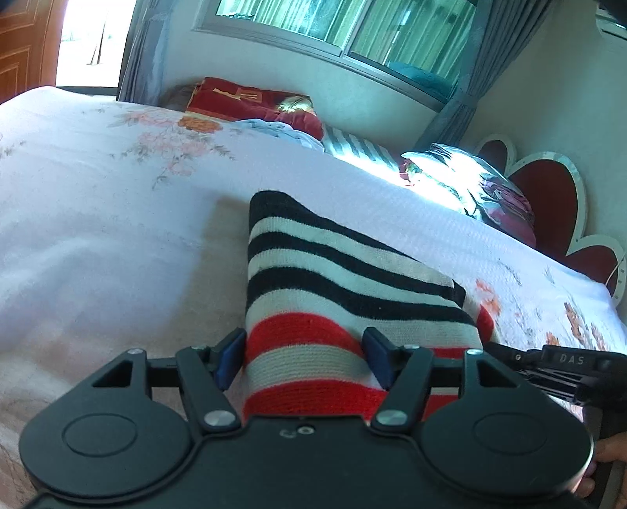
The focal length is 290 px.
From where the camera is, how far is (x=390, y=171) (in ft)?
4.49

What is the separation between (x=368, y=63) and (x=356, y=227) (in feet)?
5.36

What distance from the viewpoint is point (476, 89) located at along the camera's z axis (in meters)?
1.36

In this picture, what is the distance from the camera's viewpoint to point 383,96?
149.9cm

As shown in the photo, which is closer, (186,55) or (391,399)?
(391,399)

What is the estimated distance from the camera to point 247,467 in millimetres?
45

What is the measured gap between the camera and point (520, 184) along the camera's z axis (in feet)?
4.38

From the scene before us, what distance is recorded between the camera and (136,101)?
119.1 cm

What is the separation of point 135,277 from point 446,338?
20.0cm

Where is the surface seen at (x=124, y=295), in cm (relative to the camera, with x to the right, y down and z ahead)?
(-11.0, 1.7, 15.1)

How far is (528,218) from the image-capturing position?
1.02 metres

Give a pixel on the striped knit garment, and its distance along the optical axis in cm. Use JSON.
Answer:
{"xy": [333, 282], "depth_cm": 15.6}

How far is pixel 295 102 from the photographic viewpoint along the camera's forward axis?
1282 mm

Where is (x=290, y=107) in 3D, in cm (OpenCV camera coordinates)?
(-7.4, -73.7, 120.5)

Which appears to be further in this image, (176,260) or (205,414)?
(176,260)

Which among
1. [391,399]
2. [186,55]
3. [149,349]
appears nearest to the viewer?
[391,399]

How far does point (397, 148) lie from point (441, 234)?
159.8 cm

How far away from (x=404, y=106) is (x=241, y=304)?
1.83 m
